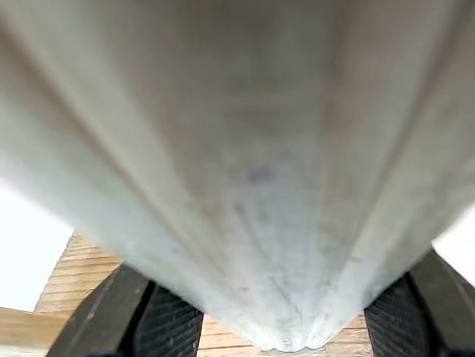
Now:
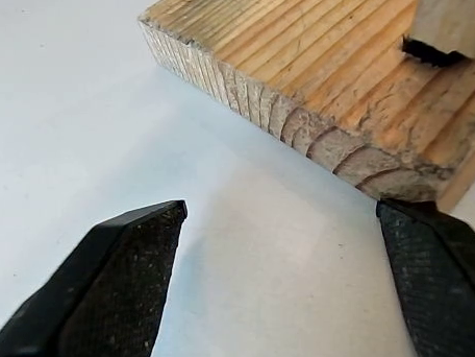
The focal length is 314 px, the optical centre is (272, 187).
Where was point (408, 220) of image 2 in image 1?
on the gripper
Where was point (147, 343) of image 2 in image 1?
on the gripper
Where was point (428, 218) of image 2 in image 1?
on the gripper
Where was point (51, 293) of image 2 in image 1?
on the gripper
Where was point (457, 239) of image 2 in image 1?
on the gripper
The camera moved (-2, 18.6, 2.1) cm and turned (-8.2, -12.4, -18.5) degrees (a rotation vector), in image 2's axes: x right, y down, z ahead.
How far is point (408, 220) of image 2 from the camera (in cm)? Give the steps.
Same point in image 1: it moves with the camera, so can't triangulate
Estimated depth ~ 7.9 cm
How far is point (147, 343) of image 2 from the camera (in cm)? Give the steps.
Same point in image 1: it moves with the camera, so can't triangulate
Estimated depth ~ 7.3 cm
